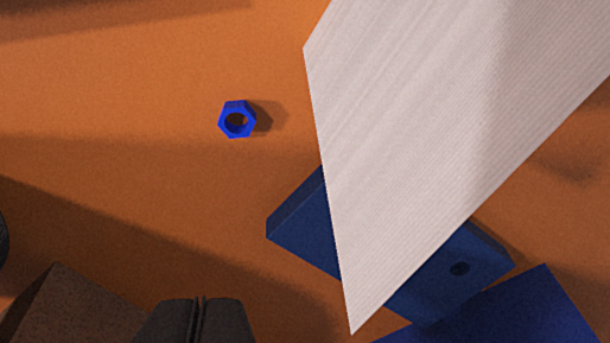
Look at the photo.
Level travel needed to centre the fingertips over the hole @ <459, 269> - 8.7 centimetres
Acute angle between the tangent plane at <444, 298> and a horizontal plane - 0 degrees
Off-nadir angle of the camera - 34 degrees
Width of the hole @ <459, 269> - 0.7 centimetres
